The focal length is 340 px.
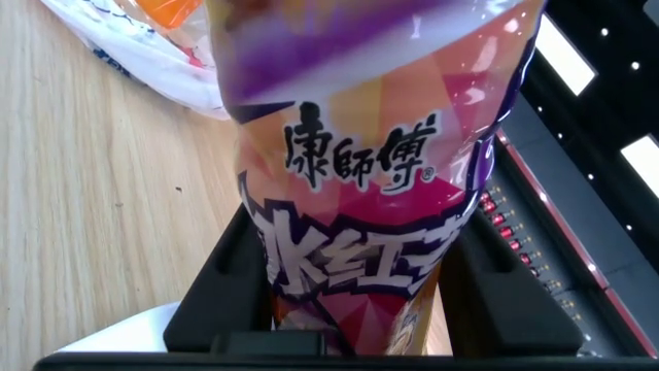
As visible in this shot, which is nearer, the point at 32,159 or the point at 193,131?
the point at 32,159

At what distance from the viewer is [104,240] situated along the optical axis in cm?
20.1

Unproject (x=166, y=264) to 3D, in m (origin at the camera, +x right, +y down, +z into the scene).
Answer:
(-0.113, 0.055, 0.234)

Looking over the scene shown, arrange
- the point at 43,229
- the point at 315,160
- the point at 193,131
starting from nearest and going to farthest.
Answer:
the point at 315,160 < the point at 43,229 < the point at 193,131

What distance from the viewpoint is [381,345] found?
0.090m

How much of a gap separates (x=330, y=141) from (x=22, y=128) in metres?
0.219

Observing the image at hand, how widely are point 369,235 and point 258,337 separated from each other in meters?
0.028

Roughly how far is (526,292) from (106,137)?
27.3 cm

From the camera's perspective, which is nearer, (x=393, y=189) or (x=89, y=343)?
(x=393, y=189)

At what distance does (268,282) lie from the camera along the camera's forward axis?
3.36 inches

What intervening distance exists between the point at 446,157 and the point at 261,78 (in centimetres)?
3.6

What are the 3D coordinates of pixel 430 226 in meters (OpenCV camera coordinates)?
(0.021, 0.009, 0.071)

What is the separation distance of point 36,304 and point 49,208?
0.173ft

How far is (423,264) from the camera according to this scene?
0.253 feet

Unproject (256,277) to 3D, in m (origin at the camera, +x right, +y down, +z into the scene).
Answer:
(-0.017, 0.022, 0.079)

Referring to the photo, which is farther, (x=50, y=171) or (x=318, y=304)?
(x=50, y=171)

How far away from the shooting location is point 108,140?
0.800ft

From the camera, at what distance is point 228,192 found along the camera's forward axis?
365 mm

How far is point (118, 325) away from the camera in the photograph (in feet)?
0.456

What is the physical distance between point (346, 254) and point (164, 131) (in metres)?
0.295

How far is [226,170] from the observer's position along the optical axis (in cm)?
38.5

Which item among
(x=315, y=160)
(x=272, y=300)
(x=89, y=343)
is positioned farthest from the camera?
(x=89, y=343)

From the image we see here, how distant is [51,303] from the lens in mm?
160
